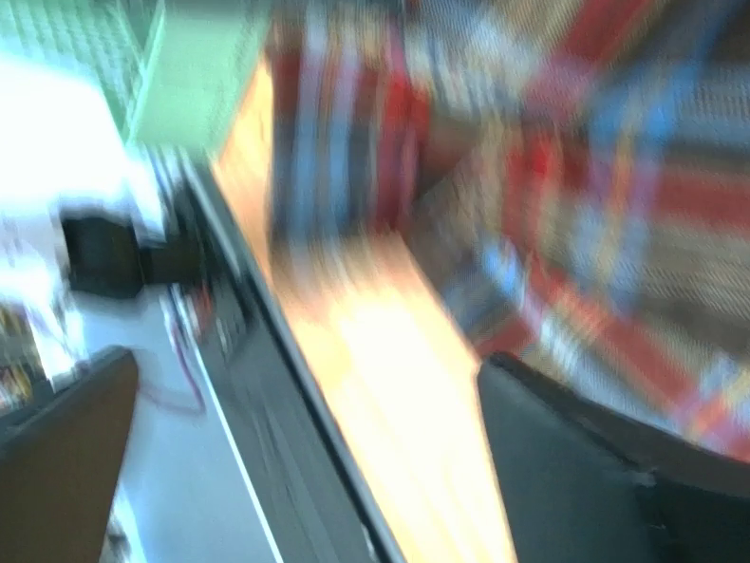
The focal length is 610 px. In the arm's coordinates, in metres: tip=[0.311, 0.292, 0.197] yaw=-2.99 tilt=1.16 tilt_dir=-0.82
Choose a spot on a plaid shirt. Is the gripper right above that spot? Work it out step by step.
Plaid shirt: at (625, 125)
Going straight down, the gripper lands at: (652, 319)
Offset right in the image ~ -0.011 m
Offset up in the image ~ 0.084 m
Image right, in the arm's axes = (cos(yaw), sin(yaw)) = (cos(-2.99), sin(-2.99)) = (-0.989, -0.151)
Image up, in the arm's axes = (-sin(yaw), cos(yaw)) = (0.151, -0.989)
Move = offset right * image right + offset up * image up = -0.011 * (-0.989, -0.151) + 0.084 * (0.151, -0.989) = (0.024, -0.081) m
Target = tip + move = (0.311, 0.292) + (0.024, -0.081) = (0.335, 0.211) m
Length of the move = sqrt(0.024**2 + (-0.081)**2) = 0.084 m
Lined up (within 0.02 m)? 0.084 >= 0.02, so no
